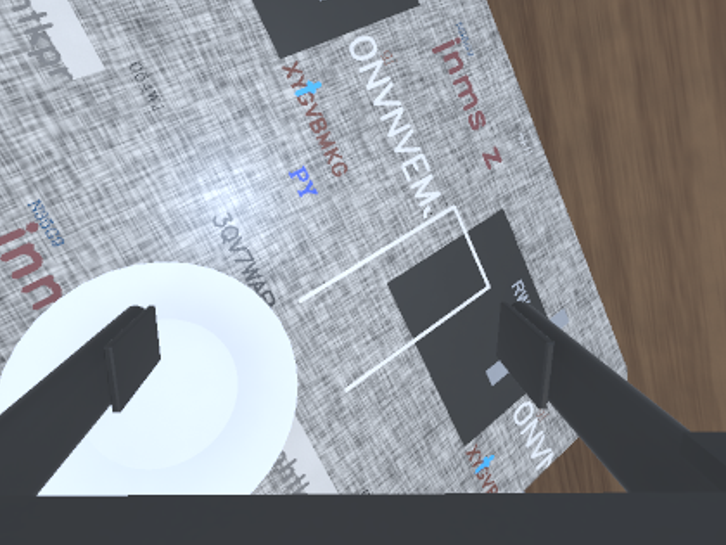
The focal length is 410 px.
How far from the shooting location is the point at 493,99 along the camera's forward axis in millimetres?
306

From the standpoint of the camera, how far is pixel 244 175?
0.229 m

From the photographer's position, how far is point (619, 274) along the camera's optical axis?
53.5 cm

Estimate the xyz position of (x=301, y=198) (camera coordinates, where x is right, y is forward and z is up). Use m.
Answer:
(-0.038, 0.246, 0.047)

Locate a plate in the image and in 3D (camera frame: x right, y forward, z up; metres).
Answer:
(191, 397), at (-0.095, 0.223, -0.066)

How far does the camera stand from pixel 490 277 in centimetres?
31.6

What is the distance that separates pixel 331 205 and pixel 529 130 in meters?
0.176

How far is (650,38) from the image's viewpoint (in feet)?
1.415

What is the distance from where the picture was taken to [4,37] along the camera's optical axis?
17.2cm

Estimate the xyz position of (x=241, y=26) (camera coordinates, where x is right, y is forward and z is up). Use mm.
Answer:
(-71, 221, 143)

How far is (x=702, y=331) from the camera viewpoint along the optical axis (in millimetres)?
477

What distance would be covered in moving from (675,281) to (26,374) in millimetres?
575

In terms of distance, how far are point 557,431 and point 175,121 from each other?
1.171 ft

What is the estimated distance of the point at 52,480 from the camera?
7.45 inches
